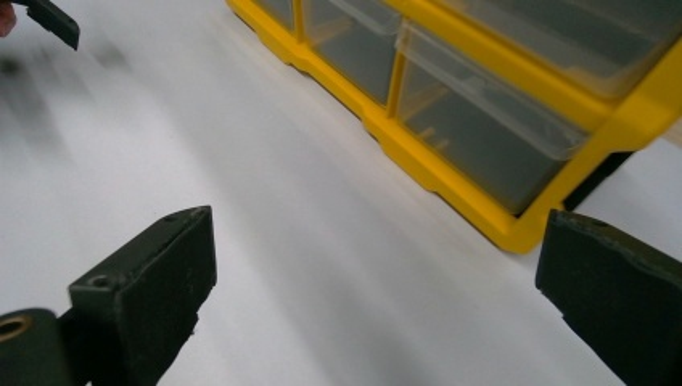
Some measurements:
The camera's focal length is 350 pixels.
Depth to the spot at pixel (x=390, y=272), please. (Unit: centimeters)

about 22.5 cm

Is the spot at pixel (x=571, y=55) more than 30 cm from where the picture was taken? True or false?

false

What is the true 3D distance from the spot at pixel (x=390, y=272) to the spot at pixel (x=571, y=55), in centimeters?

about 15.0 cm

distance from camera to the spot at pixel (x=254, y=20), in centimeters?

about 34.4 cm

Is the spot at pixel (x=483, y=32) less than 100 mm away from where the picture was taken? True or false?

false

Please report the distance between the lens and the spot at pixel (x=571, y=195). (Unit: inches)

about 7.4 in

